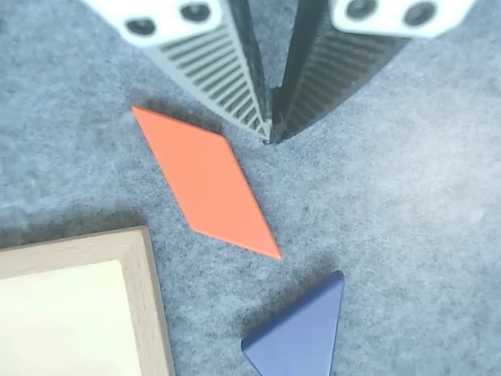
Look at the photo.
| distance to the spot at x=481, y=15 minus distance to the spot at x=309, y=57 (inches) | 1.9 |
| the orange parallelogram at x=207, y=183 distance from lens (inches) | 4.8 |
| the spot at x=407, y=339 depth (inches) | 5.4 |
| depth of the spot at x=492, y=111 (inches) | 5.3 |
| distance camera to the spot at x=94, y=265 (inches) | 5.1 |
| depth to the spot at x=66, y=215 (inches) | 5.1 |
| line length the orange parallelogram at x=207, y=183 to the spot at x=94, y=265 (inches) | 2.0 |
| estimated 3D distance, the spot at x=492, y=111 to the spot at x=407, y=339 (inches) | 3.7 |
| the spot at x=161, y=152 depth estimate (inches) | 4.8 |
